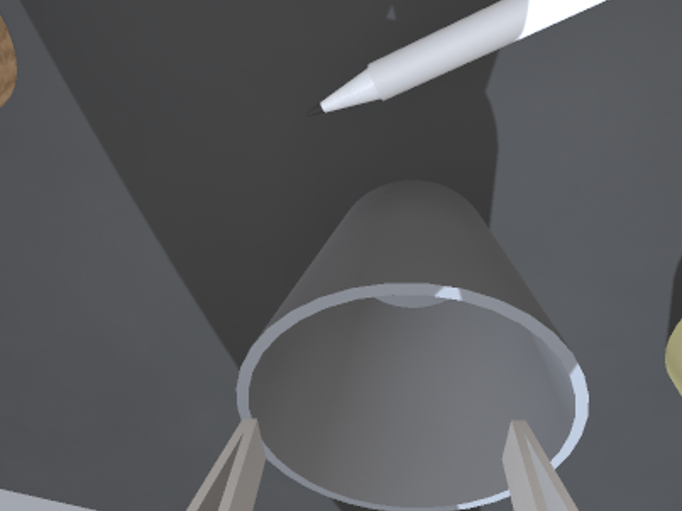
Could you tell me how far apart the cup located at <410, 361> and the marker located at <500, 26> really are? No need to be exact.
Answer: 121 mm
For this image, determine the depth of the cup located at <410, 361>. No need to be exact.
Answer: 173 mm
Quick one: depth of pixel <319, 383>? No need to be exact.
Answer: 152 mm
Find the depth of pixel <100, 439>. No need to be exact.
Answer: 288 mm
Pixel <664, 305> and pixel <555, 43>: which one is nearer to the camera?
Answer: pixel <555, 43>
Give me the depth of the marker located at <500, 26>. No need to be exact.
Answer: 123 mm
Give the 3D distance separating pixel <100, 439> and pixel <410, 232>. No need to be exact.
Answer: 265 mm
